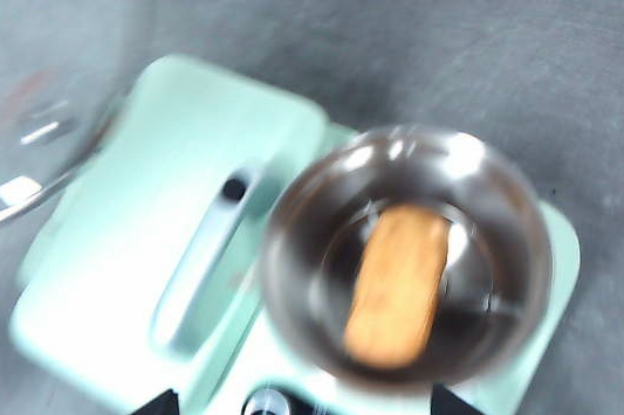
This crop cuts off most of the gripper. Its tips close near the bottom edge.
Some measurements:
The potato at pixel (397, 284) sits 165 millimetres from the gripper's fingertips.
